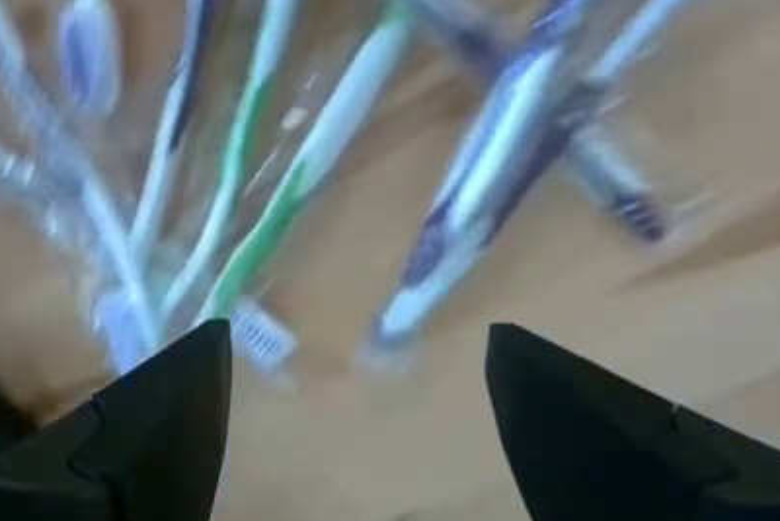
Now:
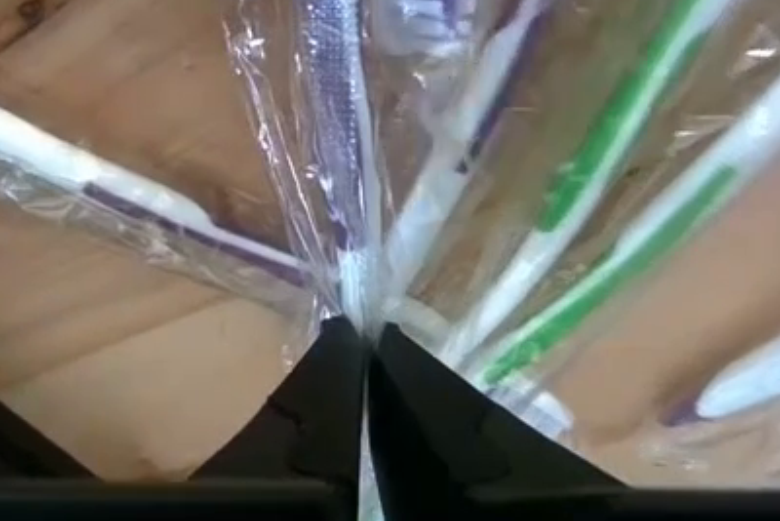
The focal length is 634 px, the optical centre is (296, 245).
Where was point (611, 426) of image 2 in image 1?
[343, 352]
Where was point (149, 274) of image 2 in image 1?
[23, 240]
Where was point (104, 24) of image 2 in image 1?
out of view
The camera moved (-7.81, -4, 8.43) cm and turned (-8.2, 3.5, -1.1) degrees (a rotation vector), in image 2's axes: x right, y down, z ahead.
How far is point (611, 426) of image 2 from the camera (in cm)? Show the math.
Match in image 1: (343, 352)
Lens distortion: small
With the camera's turn undone = (343, 352) rotated by (8.2, -3.5, 1.1) degrees = (303, 261)
Disparity in x = 303 − 611 = -308 px
Pixels from centre = 303 − 296 = 7 px
Depth = (focal length × move right − pixels from centre × move ahead) / disparity = (634 × (-7.81) − 7 × 8.43) / (-308) = (-4951.54 − 59.01) / (-308) = -5010.55 / (-308) = 16.3 cm
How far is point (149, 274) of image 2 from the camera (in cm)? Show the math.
Match in image 1: (23, 240)
Lens distortion: small
With the camera's turn undone = (23, 240) rotated by (8.2, -3.5, 1.1) degrees = (-27, 141)
Disparity in x = -27 − 149 = -176 px
Pixels from centre = -27 − 296 = -323 px
Depth = (focal length × move right − pixels from centre × move ahead) / disparity = (634 × (-7.81) − (-323) × 8.43) / (-176) = (-4951.54 − (-2722.89)) / (-176) = -2228.65 / (-176) = 12.7 cm
